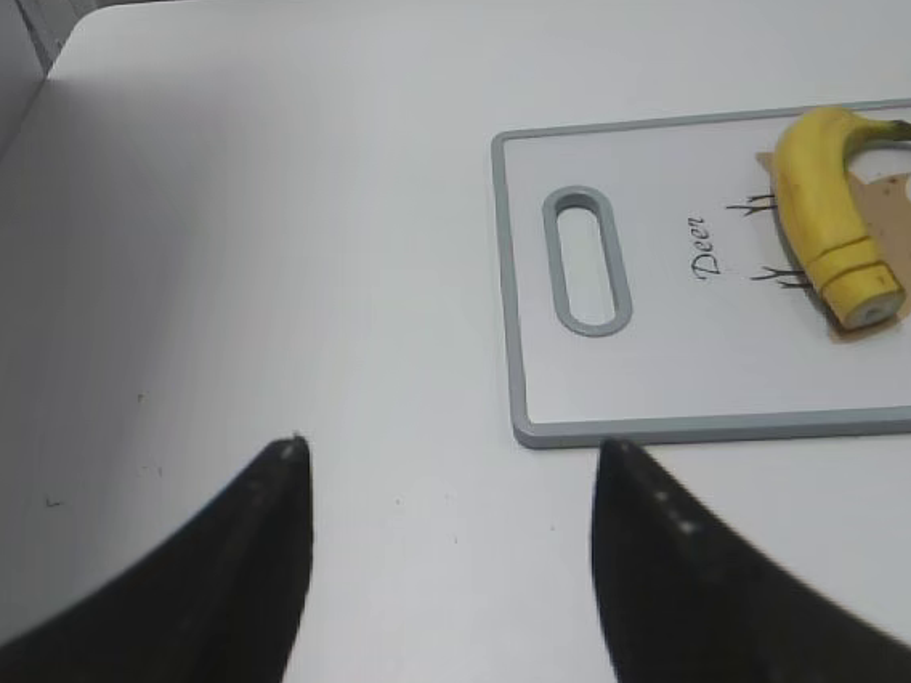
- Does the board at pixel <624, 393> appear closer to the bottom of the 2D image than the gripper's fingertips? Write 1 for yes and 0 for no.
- 0
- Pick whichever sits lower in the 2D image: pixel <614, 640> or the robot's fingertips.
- pixel <614, 640>
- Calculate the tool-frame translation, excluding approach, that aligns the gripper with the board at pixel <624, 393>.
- 3.5 in right, then 4.4 in down
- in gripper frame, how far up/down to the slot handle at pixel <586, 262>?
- 2.8 in down
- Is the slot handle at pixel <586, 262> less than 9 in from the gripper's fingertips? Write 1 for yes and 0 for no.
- 0
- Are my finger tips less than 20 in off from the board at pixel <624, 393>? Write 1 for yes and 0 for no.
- 1
